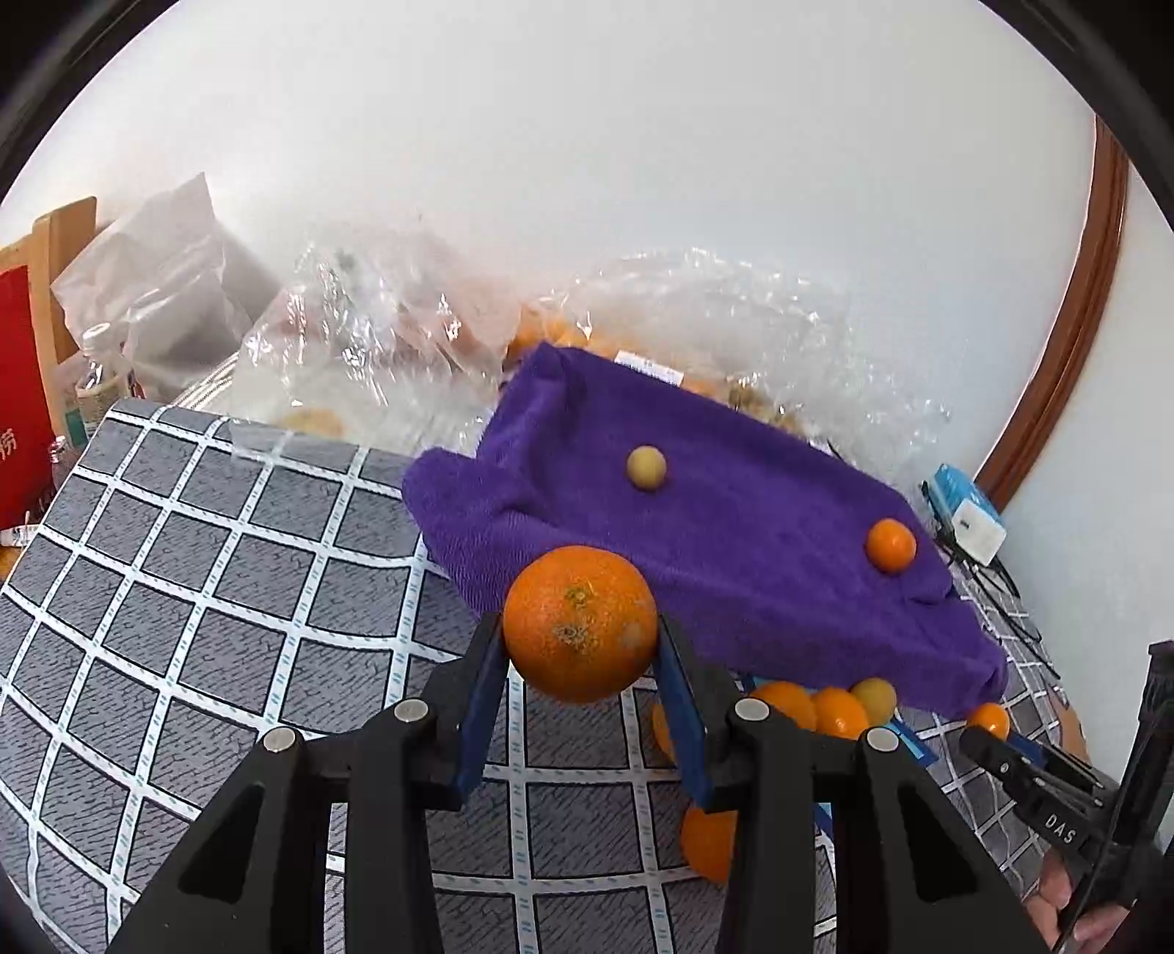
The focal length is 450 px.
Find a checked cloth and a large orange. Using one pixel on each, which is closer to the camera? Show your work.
Checked cloth: at (221, 557), depth ≈ 13.9 cm
Large orange: at (579, 623), depth ≈ 9.9 cm
Comparison: 9.9 < 13.9
Answer: large orange
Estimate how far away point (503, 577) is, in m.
0.154
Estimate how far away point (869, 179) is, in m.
0.308
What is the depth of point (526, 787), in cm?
12.3
